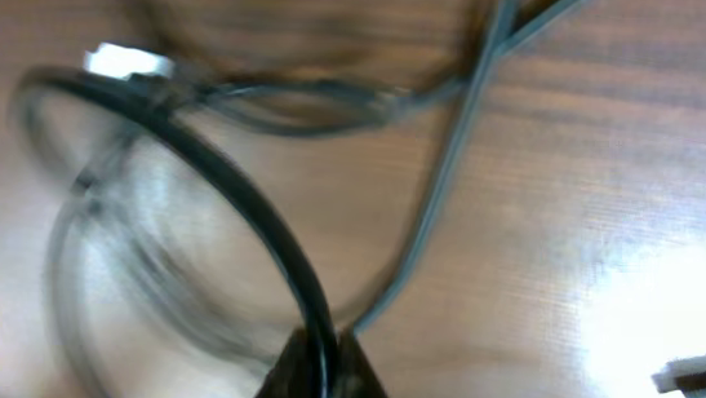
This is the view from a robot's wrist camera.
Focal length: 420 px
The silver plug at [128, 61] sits 17.5 centimeters from the camera.
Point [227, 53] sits 16.1 centimeters from the camera.
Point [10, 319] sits 29.5 centimeters from the camera.
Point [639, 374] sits 16.8 centimeters from the camera.
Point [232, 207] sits 19.1 centimeters from the camera.
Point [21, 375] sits 32.7 centimeters from the camera.
